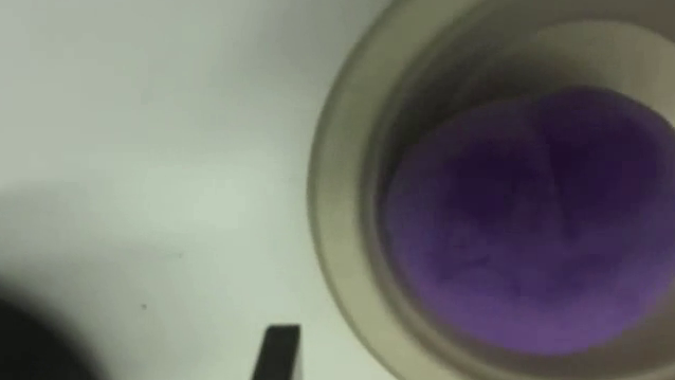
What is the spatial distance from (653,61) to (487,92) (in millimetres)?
48

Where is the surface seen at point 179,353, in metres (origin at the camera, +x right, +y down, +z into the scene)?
(-0.060, 0.062, 0.289)

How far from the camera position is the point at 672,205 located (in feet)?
0.571

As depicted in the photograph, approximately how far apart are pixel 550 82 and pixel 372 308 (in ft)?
0.281

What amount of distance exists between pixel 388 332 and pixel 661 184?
86 mm

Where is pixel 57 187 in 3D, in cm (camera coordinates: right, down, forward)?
(-9.4, 0.0, 26.5)

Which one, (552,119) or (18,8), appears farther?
(18,8)

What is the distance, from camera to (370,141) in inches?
7.99

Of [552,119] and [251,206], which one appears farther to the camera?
[251,206]

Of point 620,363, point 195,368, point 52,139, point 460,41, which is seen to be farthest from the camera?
point 195,368

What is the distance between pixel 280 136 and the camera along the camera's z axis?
250 mm

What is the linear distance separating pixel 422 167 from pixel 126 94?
0.353 ft

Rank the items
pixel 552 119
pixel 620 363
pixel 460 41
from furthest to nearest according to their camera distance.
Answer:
pixel 620 363
pixel 460 41
pixel 552 119

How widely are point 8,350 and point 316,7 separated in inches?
6.10

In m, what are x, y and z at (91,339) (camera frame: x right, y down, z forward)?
(-0.092, 0.056, 0.290)

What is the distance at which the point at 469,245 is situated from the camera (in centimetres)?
17.9

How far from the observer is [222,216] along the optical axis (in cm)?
26.4

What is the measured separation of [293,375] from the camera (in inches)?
5.34

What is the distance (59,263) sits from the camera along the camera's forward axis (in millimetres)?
277

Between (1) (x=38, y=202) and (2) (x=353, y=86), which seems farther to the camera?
(1) (x=38, y=202)

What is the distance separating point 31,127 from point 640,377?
20.6 cm

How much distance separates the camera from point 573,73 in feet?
0.759

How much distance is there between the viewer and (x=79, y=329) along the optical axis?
0.947 feet
